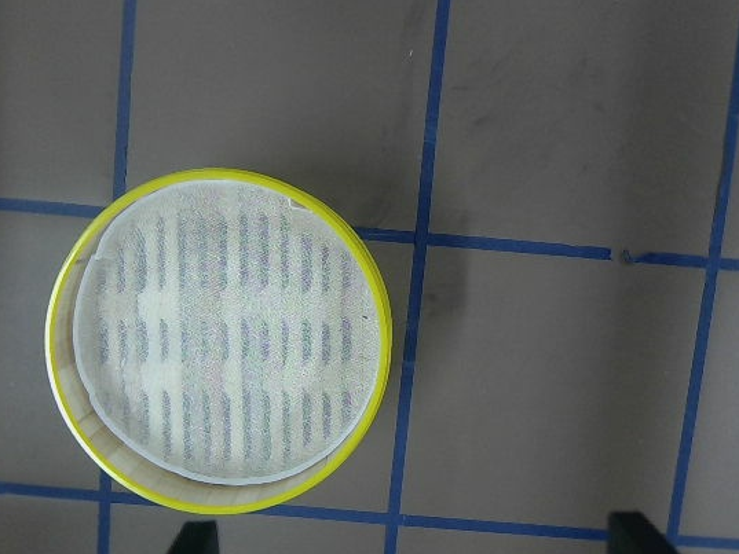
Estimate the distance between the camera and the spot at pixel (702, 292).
~51.9 centimeters.
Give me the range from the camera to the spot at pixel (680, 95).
~50.4 centimeters.
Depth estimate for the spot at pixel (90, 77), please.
~50.2 centimeters.
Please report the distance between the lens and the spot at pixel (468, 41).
~50.0 centimeters.
